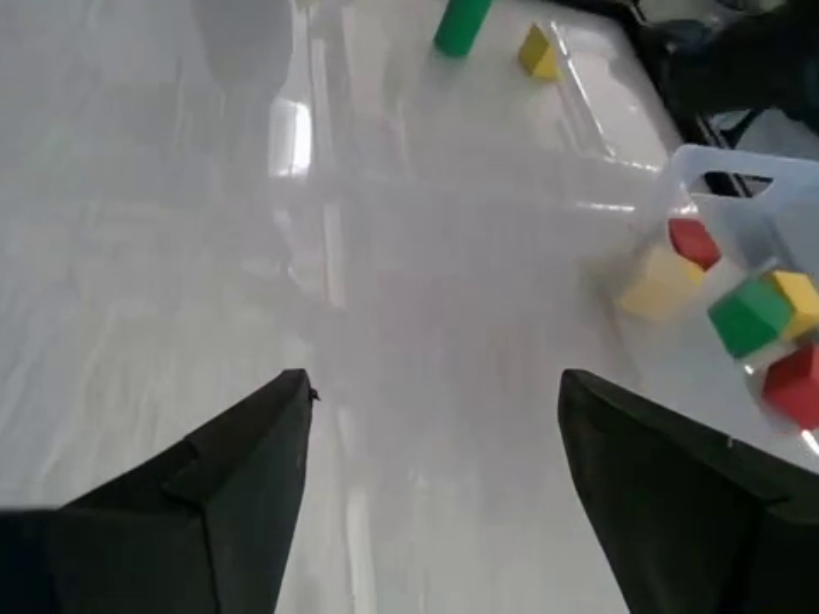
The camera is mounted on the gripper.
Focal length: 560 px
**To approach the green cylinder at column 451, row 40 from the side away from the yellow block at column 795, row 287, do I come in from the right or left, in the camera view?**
left

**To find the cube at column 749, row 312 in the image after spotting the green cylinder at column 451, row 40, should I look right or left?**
right

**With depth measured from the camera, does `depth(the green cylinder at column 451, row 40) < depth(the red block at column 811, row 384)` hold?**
no

